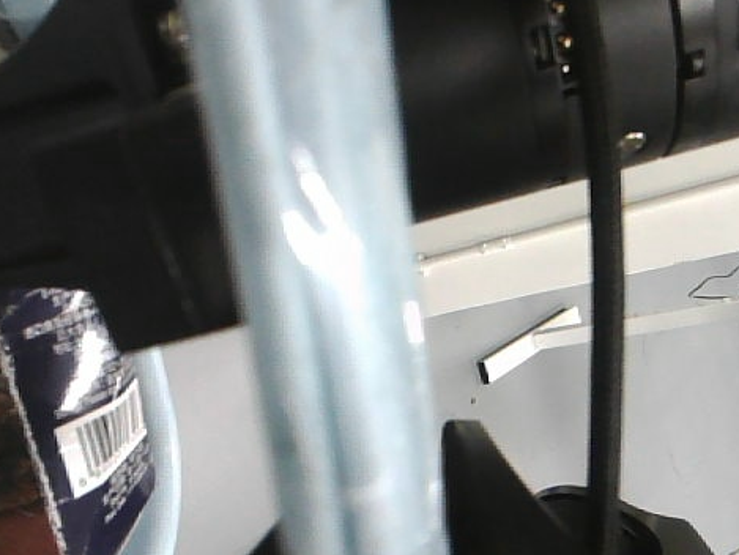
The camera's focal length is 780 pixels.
Operator: From where the camera stands, is the surface at <629, 37> or the surface at <290, 249> closer?
Robot: Looks like the surface at <290, 249>.
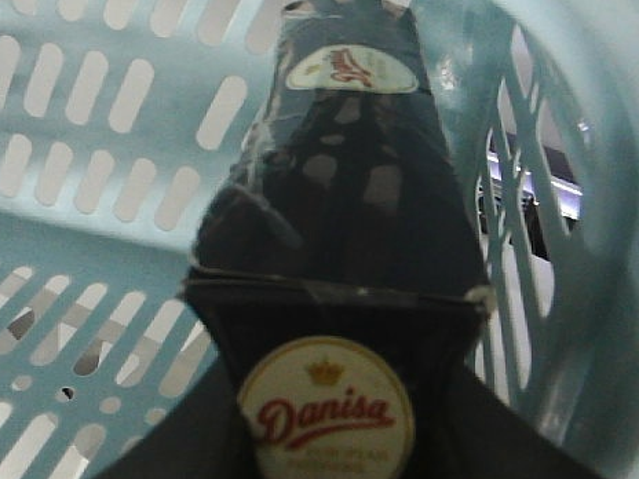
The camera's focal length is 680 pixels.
Operator: From where the camera stands, is the surface at <602, 153> or the surface at <15, 169> closer?
Robot: Looks like the surface at <602, 153>.
